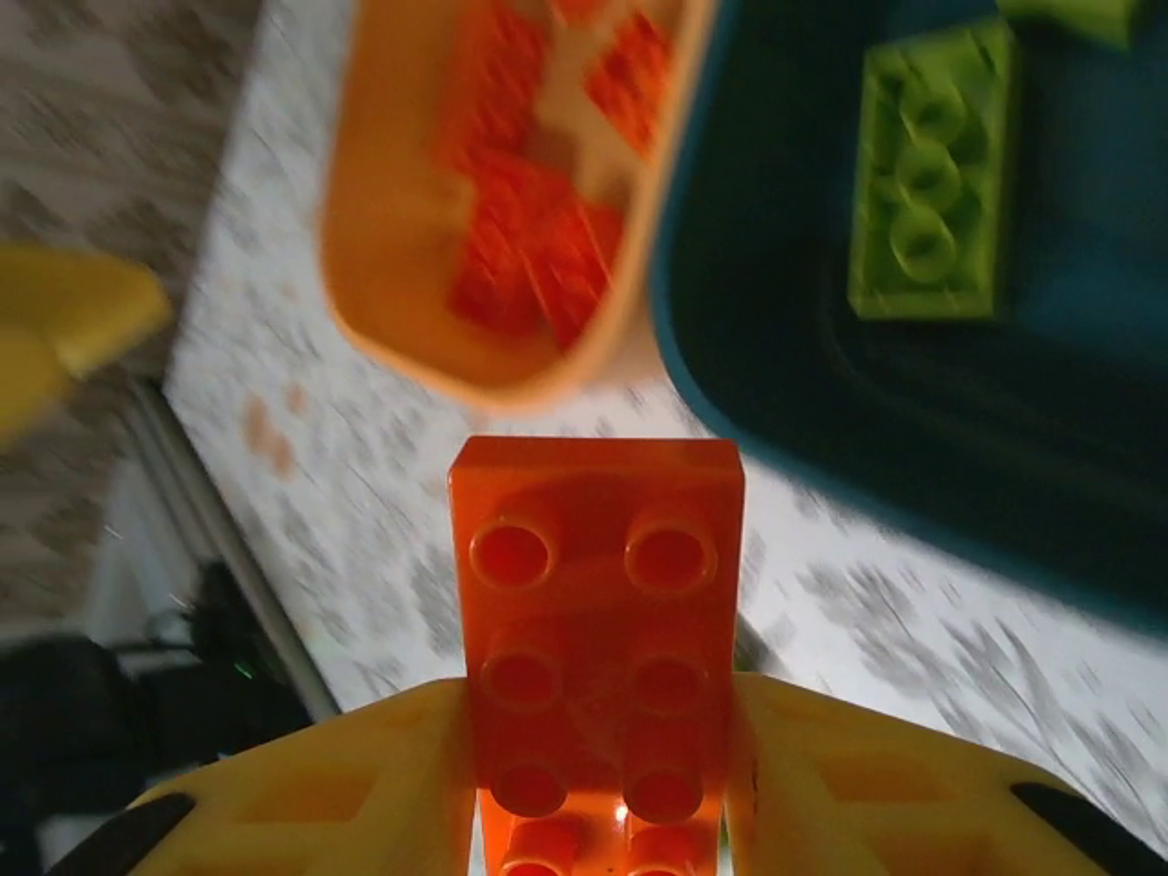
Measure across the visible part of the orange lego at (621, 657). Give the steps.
Actual span ≈ 3.0 cm
Opposite edges: (468, 655), (731, 660)
Span in pixels = √((731 − 468)² + (660 − 655)²) = 263 px
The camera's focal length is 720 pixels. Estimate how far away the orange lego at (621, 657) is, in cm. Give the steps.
Depth = focal length × actual span ÷ span in pixels = 720 × 3.0 ÷ 263 = 8.2 cm
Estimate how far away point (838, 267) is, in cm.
20.3
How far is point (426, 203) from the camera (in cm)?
30.2
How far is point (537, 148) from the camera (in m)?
0.286
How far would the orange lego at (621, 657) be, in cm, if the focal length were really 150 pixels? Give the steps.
Depth = focal length × actual span ÷ span in pixels = 150 × 3.0 ÷ 263 = 1.7 cm
